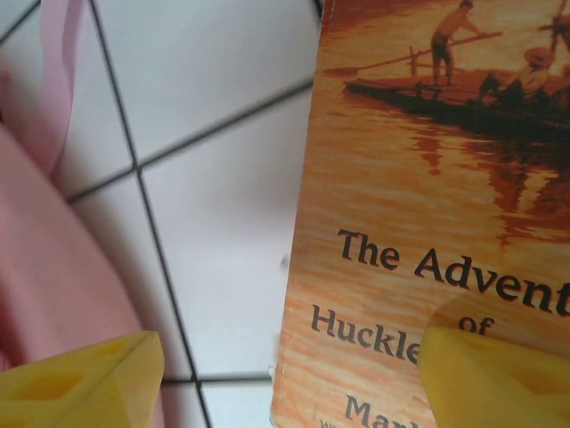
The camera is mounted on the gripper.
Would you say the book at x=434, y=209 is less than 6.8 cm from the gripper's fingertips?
Yep.
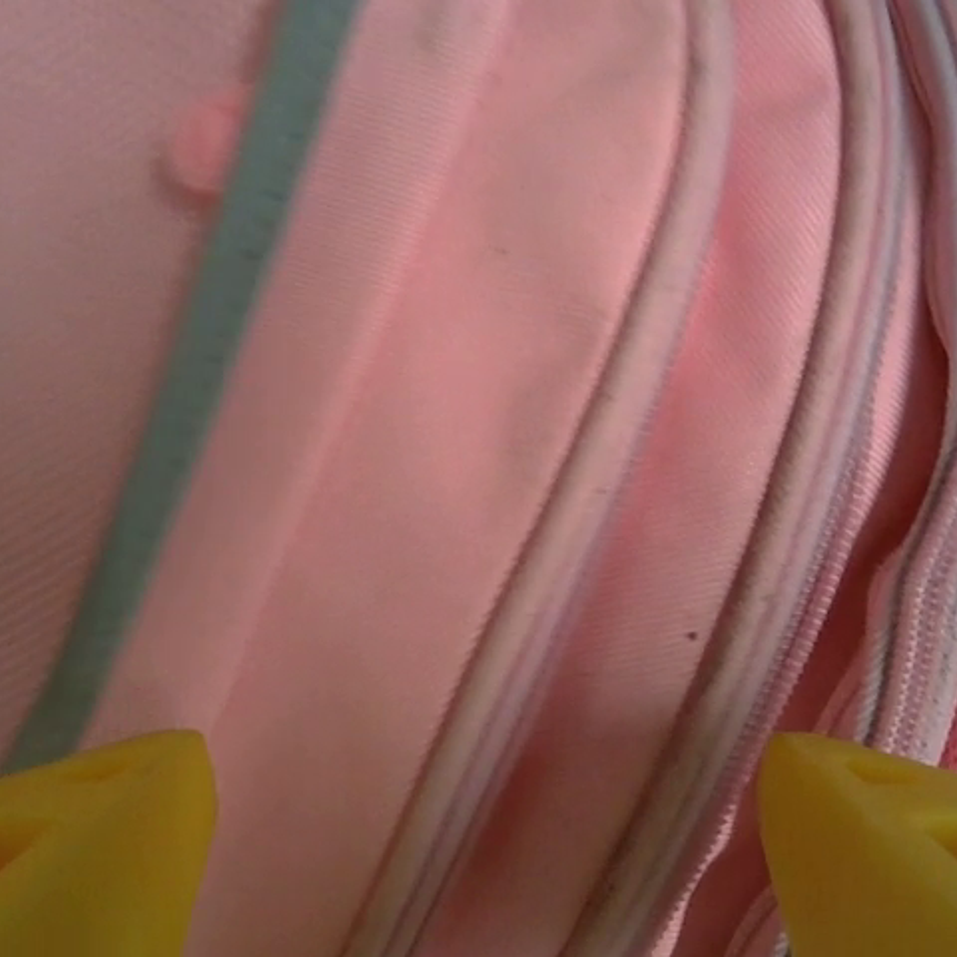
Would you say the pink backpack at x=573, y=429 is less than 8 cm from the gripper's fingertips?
Yep.
